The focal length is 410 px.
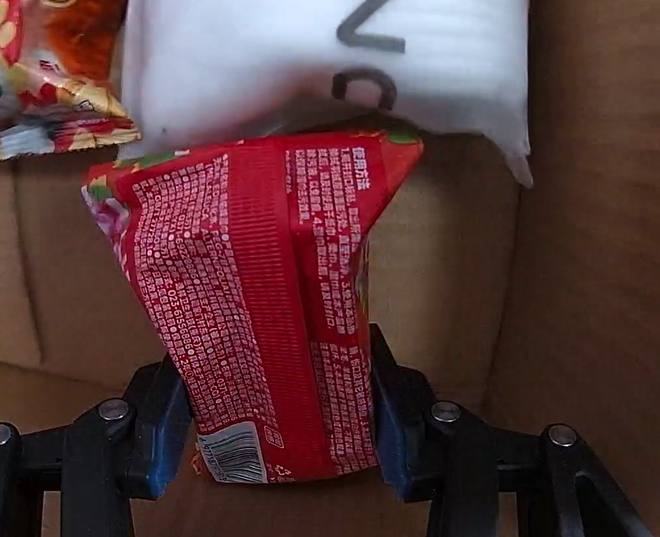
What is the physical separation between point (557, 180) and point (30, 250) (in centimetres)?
19.0

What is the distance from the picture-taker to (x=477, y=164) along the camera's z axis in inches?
4.80

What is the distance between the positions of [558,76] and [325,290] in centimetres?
9.1

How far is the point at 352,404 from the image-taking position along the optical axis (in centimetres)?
9.7

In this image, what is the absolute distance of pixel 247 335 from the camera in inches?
3.42

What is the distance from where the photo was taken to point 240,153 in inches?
3.15

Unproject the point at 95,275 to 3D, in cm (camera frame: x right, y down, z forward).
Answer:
(-8.6, 0.4, 13.3)

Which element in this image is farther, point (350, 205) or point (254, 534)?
point (254, 534)

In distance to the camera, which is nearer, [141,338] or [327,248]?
[327,248]

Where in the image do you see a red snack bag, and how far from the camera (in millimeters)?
(261, 296), 82 millimeters

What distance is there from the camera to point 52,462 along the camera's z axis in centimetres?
6.1

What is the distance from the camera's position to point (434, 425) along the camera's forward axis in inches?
3.08

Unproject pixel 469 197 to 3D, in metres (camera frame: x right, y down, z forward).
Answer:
(0.045, -0.022, 0.124)

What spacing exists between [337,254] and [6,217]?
13.9cm

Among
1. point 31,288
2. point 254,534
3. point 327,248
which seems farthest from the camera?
point 31,288

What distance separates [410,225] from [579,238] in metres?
0.05

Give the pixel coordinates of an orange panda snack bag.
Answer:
(38, 44)

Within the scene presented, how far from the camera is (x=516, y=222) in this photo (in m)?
0.13

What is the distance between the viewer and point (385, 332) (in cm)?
13.9
